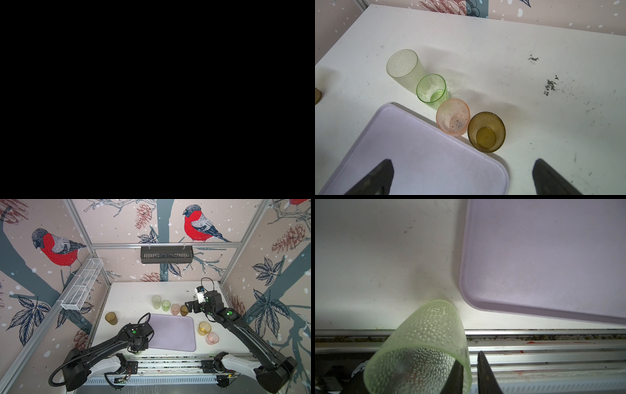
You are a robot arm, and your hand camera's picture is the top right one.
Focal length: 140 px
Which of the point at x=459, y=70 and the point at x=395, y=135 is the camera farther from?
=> The point at x=459, y=70.
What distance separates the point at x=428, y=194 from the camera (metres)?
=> ~0.32 metres.
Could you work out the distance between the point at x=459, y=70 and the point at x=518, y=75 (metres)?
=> ~0.18 metres.
